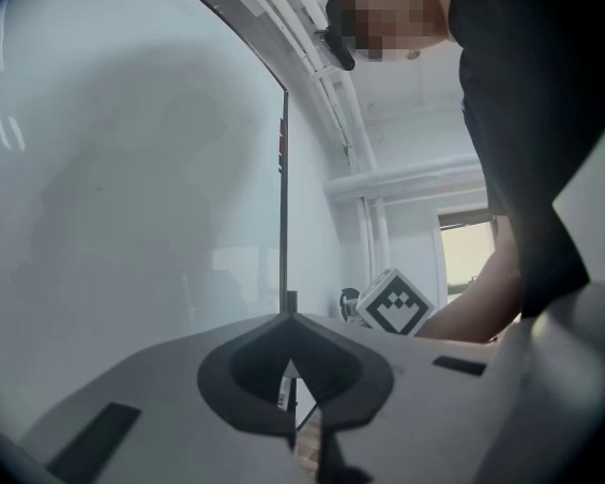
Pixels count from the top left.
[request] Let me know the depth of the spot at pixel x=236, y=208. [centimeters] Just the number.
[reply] 20
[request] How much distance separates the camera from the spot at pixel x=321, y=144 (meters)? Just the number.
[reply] 1.74
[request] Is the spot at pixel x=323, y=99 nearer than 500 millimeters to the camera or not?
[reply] no
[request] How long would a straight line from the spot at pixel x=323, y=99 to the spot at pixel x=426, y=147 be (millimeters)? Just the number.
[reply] 1334
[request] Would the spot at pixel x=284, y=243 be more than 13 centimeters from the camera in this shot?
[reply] yes
